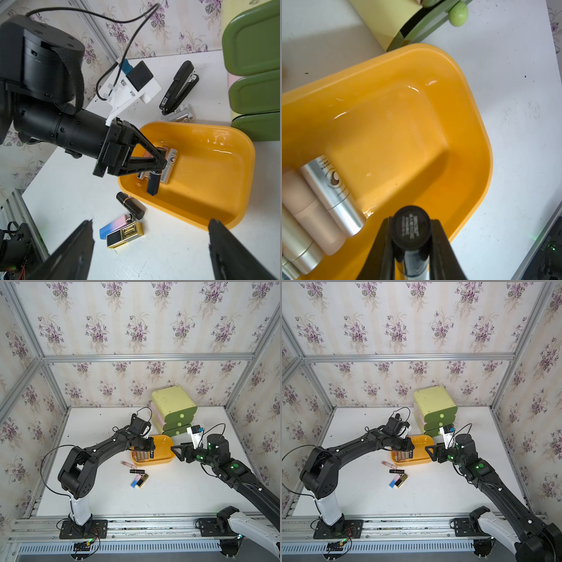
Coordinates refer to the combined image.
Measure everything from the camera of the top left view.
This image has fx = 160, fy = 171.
> How far do the fingertips need to slide left or right to match up with the dark lipstick near (153, 184) (inches)? Just the number. Use signs: + is right.
0.3
> How far do the fingertips need to slide left or right to match up with the black stapler near (179, 87) (inches)? Just the number. Count right as positive.
3.3
> Estimate the distance from the camera to the dark lipstick near (153, 184). Report lengths in inches. Just the number.
10.4
> What is the projected distance from the fingertips to the black stapler near (179, 87) along the approach direction (inches)? Just the number.
15.2
